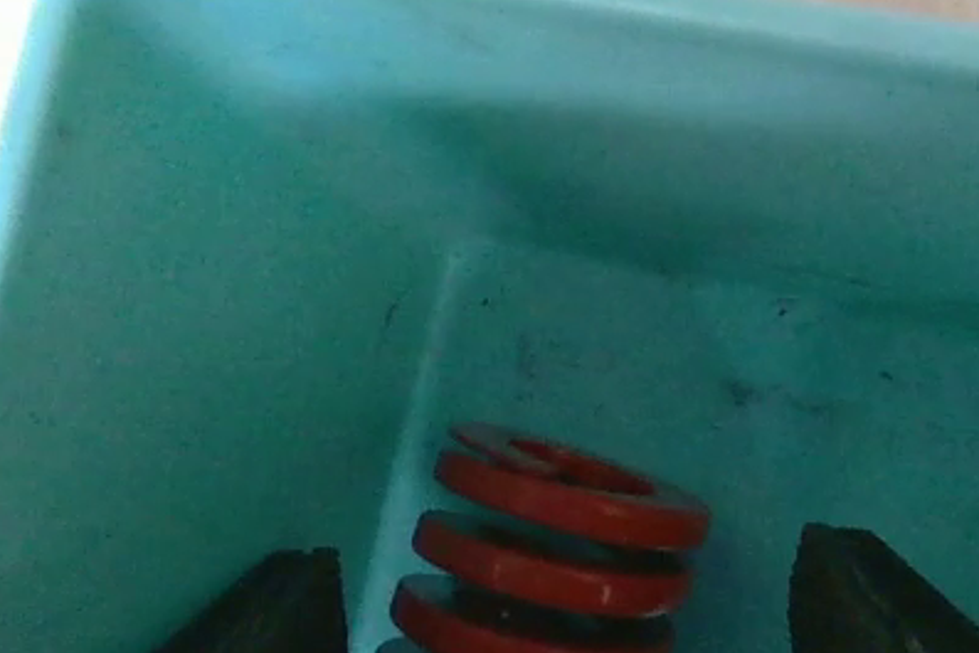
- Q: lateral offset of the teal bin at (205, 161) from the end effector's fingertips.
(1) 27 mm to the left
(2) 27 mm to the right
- (1)
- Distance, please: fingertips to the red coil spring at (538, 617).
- 6 mm
